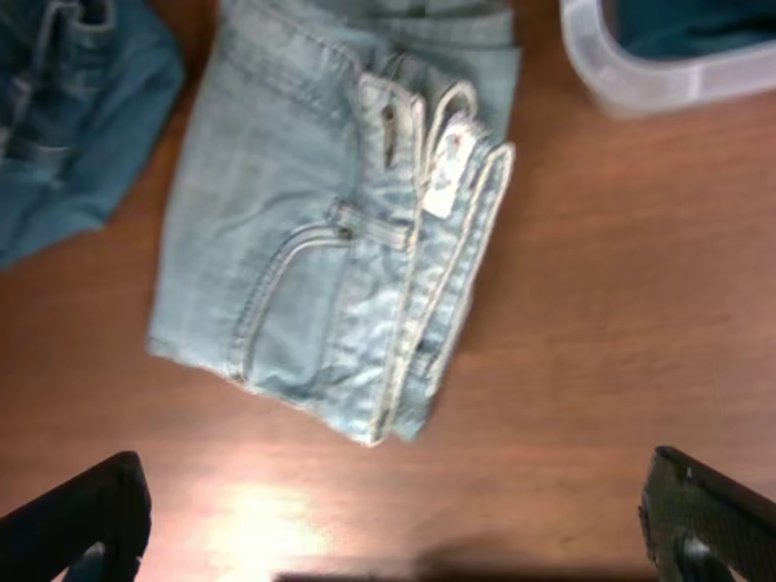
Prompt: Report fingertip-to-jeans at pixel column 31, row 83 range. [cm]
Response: 33.3

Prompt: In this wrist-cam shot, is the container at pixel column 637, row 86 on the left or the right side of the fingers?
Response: right

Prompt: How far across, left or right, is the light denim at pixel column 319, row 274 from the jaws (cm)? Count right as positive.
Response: -4.6

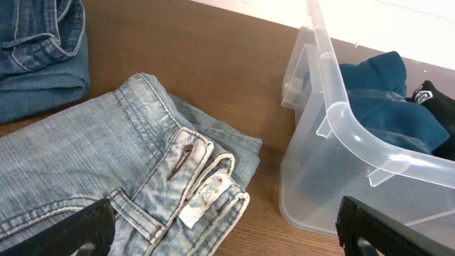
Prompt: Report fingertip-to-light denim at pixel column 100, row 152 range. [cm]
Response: 14.2

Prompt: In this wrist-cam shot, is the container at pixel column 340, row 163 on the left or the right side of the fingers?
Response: right

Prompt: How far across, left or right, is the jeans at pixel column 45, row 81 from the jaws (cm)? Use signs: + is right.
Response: -18.7

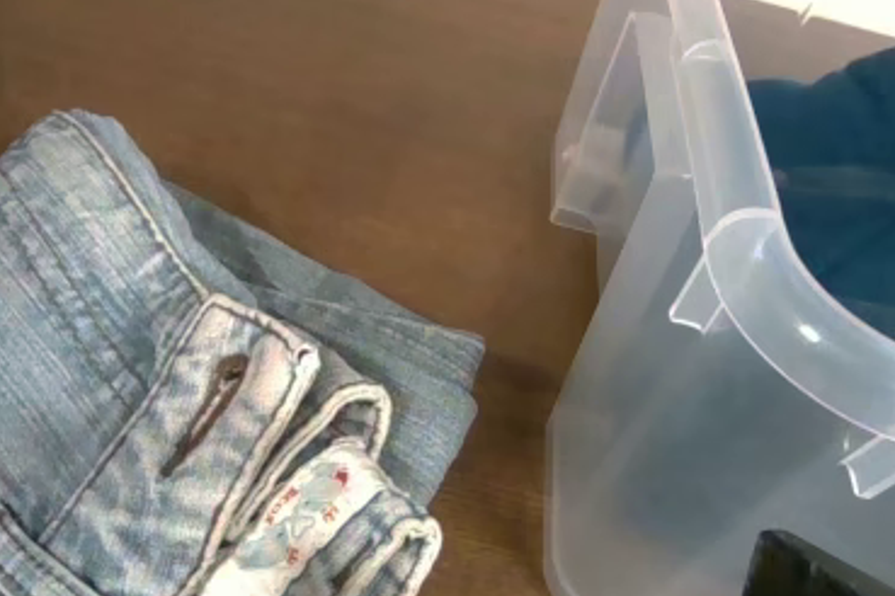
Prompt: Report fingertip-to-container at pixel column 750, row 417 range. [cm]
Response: 9.1

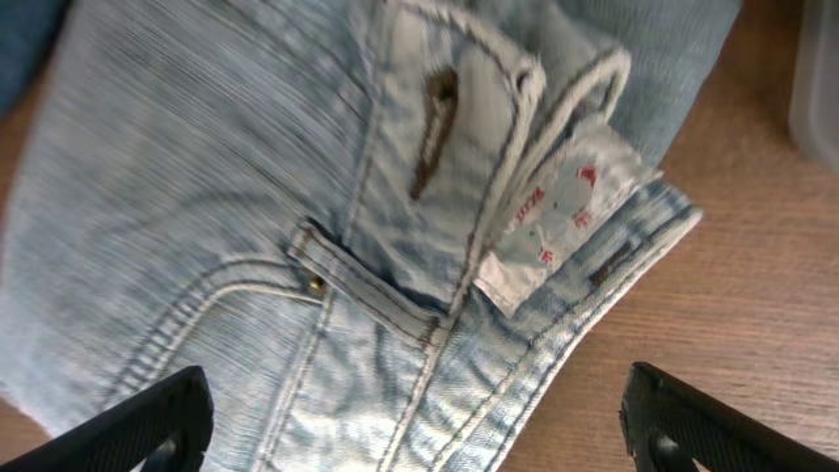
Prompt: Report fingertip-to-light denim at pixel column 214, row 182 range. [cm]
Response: 8.7

